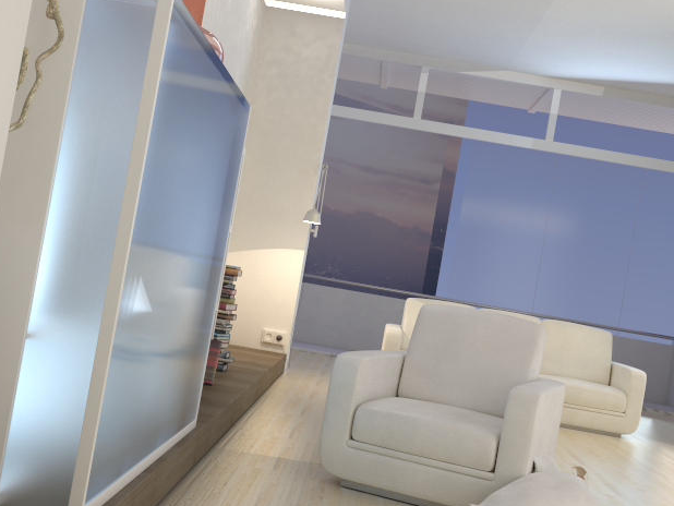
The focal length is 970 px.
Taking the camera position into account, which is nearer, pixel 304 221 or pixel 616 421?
pixel 616 421

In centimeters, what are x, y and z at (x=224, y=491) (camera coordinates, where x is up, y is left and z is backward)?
(-93, 44, -377)

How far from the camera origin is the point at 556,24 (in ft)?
29.6

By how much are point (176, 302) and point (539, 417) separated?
1.63 m

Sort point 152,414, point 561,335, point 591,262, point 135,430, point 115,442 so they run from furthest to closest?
point 591,262, point 561,335, point 152,414, point 135,430, point 115,442

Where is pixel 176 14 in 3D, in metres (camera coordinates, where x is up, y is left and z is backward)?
(0.63, 0.43, -2.57)

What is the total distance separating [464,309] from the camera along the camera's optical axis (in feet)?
15.6

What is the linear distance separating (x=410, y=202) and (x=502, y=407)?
1341 centimetres

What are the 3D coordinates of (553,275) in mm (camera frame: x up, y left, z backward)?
(-256, -2483, -11050)

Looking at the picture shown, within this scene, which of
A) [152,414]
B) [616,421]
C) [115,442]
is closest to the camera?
[115,442]

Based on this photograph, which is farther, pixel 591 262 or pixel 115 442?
pixel 591 262

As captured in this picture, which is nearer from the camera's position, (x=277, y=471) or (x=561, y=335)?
(x=277, y=471)

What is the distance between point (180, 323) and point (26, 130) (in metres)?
1.08

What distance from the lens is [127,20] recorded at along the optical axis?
2.51 m

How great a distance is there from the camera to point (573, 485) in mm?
3930

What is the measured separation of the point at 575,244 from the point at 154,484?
28.0 feet

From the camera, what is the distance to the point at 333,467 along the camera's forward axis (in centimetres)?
420

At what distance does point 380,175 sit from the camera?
56.7 feet

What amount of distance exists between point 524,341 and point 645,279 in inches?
273

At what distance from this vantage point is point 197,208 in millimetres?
3349

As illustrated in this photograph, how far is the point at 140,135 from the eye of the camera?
2.49m

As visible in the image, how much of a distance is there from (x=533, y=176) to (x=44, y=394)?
30.2 ft

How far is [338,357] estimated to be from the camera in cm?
427
